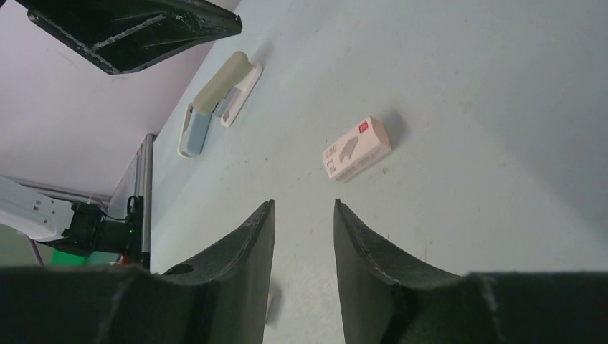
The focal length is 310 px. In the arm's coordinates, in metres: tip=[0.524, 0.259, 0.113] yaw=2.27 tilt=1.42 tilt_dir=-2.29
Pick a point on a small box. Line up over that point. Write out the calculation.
Small box: at (360, 148)
Spot straight below the gripper: (404, 242)
Offset right in the image ~ -0.015 m
Offset up in the image ~ 0.071 m
Image right, in the arm's axes = (cos(yaw), sin(yaw)) = (cos(2.27), sin(2.27)) = (-0.644, 0.765)
Image up, in the arm's axes = (-sin(yaw), cos(yaw)) = (-0.765, -0.644)
Move = offset right * image right + offset up * image up = -0.015 * (-0.644, 0.765) + 0.071 * (-0.765, -0.644) = (-0.045, -0.057) m
Goal = tip + move = (0.524, 0.259) + (-0.045, -0.057) = (0.479, 0.202) m
Length of the move = sqrt((-0.045)**2 + (-0.057)**2) = 0.073 m
Lined up already (within 0.02 m)? 0.073 >= 0.02, so no
